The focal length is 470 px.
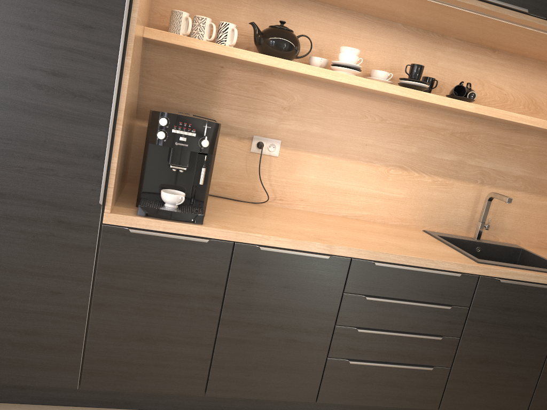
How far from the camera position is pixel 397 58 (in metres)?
2.42

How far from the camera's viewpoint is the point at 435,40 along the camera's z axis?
2.44 meters

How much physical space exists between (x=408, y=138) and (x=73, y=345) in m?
1.88

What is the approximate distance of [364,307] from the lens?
2.04m

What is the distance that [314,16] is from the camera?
2.29m

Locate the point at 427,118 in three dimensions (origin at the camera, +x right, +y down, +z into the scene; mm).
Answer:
(819, -463, 2527)

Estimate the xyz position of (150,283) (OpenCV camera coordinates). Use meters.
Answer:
(-0.47, 0.31, 1.83)

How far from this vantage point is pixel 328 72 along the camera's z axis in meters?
2.11

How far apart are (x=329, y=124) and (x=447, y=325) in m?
1.12

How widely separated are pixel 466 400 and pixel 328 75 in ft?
5.49

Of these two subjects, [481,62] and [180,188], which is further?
[481,62]

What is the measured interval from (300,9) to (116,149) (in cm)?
117

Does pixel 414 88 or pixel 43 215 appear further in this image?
pixel 414 88

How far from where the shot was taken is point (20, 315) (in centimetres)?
177

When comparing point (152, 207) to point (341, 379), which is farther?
point (341, 379)

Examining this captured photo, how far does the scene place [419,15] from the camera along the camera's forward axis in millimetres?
2138

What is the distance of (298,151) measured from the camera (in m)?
2.43

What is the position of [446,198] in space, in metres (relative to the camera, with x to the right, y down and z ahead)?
(0.98, -0.03, 2.67)

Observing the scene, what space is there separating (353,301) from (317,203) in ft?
2.17

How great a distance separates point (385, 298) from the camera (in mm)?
2050

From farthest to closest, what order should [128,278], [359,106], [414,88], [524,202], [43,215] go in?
1. [524,202]
2. [359,106]
3. [414,88]
4. [128,278]
5. [43,215]

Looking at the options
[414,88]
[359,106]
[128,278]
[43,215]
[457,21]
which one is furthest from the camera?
[359,106]

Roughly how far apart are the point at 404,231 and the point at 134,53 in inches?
62.6
